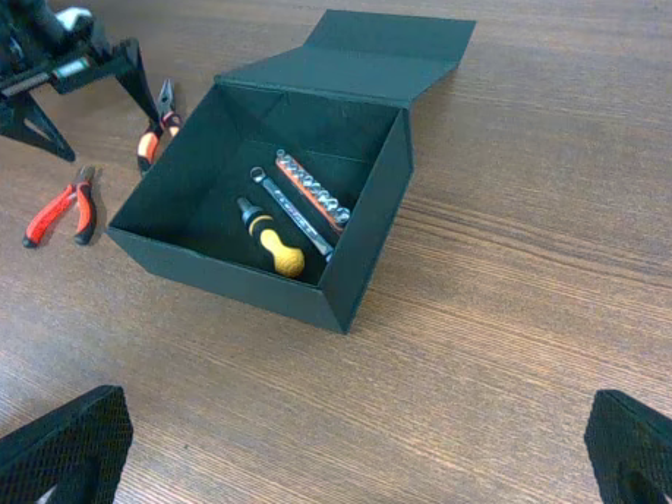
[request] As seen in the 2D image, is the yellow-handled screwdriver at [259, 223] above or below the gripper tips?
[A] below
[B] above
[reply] B
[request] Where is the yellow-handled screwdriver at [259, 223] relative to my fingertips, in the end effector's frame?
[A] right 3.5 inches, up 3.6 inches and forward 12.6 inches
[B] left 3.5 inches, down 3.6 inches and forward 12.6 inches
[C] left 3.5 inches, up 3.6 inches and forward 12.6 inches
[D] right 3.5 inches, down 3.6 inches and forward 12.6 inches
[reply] B
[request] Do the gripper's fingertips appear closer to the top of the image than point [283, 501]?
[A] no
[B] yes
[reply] B
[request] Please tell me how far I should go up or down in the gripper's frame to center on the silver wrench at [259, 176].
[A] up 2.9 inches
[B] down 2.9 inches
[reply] B
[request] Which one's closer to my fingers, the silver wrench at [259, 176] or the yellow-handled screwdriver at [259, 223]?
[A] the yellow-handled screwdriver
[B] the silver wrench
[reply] A
